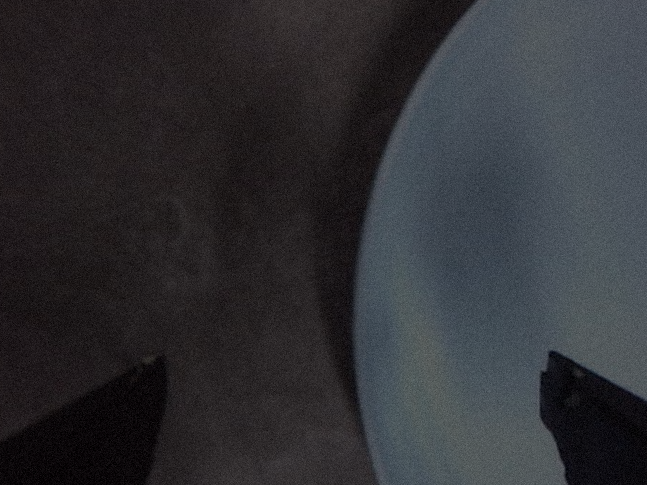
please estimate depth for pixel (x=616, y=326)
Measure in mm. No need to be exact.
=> About 169 mm
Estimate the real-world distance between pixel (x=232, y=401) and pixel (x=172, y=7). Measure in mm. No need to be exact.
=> About 95 mm
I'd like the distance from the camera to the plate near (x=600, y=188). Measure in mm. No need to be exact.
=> About 169 mm
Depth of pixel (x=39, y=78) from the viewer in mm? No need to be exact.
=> About 150 mm
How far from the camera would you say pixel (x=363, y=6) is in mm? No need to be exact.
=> About 164 mm
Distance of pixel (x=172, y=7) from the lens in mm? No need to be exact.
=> About 156 mm
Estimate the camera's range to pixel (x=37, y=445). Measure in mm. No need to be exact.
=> About 95 mm
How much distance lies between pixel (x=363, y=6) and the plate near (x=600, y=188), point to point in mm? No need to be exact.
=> About 78 mm
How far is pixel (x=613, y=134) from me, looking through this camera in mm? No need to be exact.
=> About 170 mm
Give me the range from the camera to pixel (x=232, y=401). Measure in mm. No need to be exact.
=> About 155 mm
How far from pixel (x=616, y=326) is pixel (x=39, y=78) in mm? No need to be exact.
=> About 155 mm
